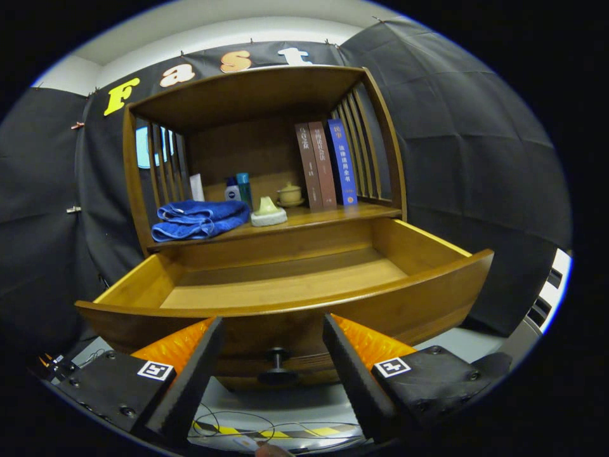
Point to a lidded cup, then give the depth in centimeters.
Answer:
(290, 194), 59.7 centimeters

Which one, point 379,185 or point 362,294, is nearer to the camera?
point 362,294

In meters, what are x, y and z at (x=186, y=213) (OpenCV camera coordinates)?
(-0.251, -0.040, 0.395)

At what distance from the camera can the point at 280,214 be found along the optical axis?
408 mm

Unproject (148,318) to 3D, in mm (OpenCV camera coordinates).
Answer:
(-128, 87, 121)

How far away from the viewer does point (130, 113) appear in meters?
0.26

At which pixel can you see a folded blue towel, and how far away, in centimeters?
(198,220), 37.0 centimeters

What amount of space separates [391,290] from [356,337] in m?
0.06

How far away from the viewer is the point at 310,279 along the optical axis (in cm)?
39.2

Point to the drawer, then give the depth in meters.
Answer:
[301,317], 0.137 meters

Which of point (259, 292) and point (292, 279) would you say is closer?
point (259, 292)

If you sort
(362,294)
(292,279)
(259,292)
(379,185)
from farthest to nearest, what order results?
(379,185)
(292,279)
(259,292)
(362,294)

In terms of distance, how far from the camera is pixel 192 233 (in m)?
0.35

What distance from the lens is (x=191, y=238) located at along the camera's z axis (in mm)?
353

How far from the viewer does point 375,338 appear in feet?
0.32

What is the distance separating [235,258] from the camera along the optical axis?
0.47 m

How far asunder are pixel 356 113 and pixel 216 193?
1.759ft

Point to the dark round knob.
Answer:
(276, 365)

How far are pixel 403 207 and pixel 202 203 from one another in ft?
1.52

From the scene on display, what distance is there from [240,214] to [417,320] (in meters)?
0.42

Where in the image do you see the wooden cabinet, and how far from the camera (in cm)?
(137, 190), 31.9 cm

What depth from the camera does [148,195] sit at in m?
0.84
